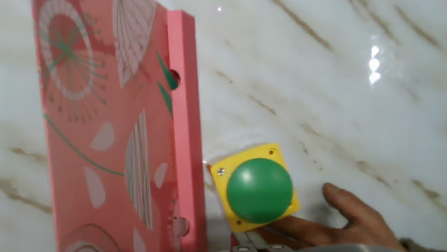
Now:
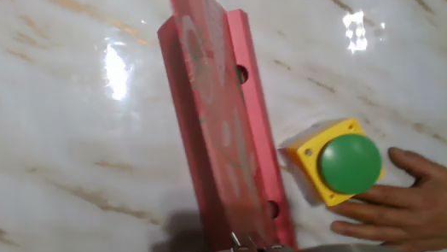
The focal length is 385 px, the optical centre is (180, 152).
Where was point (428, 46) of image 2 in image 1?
[386, 82]
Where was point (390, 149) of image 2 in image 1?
[325, 185]
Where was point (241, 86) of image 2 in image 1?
[171, 93]
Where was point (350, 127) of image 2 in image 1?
[270, 152]
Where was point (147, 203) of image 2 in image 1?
hidden
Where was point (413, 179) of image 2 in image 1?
[345, 221]
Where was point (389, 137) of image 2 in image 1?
[326, 172]
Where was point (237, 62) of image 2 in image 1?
[170, 67]
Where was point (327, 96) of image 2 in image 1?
[267, 118]
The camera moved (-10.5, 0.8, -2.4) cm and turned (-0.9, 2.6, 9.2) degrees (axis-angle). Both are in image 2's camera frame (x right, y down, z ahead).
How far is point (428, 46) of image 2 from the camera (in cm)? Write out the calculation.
Match in image 1: (386, 82)
Lens distortion: small
Without the rotation = (386, 82) rotated by (0.9, -2.6, -9.2) degrees = (351, 47)
Parallax in x = 351 - 428 = -77 px
Pixels from centre = 351 - 180 = 171 px
Depth = (focal length * move right - pixels from centre * move ahead) / parallax = (385 * (-10.5) - 171 * (-2.4)) / (-77) = (-4042.5 - (-410.4)) / (-77) = -3632.1 / (-77) = 47.2 cm
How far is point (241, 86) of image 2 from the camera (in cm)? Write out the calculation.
Match in image 1: (171, 93)
Lens distortion: small
Without the rotation = (171, 93) rotated by (0.9, -2.6, -9.2) degrees = (144, 90)
Parallax in x = 144 - 241 = -97 px
Pixels from centre = 144 - 180 = -36 px
Depth = (focal length * move right - pixels from centre * move ahead) / parallax = (385 * (-10.5) - (-36) * (-2.4)) / (-97) = (-4042.5 - 86.4) / (-97) = -4128.9 / (-97) = 42.6 cm
